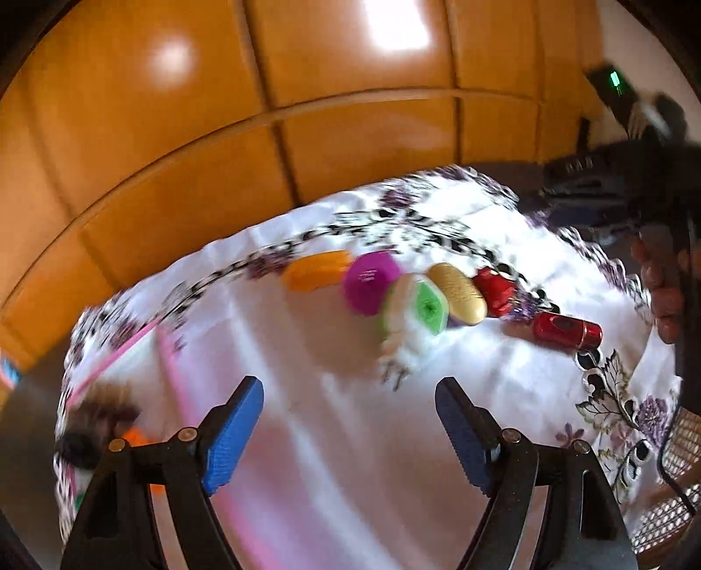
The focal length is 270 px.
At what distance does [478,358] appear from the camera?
0.20 metres

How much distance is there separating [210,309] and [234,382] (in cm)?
10.8

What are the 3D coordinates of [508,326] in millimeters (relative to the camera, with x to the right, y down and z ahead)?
(146, 18, 214)

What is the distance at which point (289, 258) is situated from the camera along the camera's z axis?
0.32 meters

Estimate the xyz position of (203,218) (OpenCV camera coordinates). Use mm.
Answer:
(-245, -149, 393)

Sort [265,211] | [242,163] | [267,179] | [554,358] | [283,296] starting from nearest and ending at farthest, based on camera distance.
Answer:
[554,358], [283,296], [242,163], [267,179], [265,211]

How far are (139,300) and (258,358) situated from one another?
259mm

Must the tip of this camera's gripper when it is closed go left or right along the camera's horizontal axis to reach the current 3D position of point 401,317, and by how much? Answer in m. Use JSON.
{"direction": "right", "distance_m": 0.037}

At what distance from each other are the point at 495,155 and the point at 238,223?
646 millimetres

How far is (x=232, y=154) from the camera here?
348 millimetres

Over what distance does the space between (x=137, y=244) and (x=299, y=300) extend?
1.134 ft

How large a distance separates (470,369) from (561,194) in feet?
0.50

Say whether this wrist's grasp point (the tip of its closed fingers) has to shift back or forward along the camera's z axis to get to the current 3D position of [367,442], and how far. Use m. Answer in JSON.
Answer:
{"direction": "forward", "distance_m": 0.038}

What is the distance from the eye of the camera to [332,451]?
0.17 m

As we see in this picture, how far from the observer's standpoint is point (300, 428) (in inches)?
7.10

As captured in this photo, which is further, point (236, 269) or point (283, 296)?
point (236, 269)

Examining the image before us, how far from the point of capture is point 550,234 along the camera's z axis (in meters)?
0.29

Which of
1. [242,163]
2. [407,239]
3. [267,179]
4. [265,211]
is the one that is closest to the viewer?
[407,239]

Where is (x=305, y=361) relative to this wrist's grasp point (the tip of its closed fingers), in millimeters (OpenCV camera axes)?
(-35, 10, 89)

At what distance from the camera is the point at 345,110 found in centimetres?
37.1

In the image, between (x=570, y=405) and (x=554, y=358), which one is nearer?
(x=570, y=405)

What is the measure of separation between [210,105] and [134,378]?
1.256ft

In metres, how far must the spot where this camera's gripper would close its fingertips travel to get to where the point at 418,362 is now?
0.08

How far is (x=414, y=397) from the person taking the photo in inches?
7.40

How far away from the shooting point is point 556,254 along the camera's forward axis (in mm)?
267

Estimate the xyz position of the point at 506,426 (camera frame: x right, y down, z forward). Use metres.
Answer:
(0.115, 0.087, 0.157)

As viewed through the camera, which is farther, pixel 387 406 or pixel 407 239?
pixel 407 239
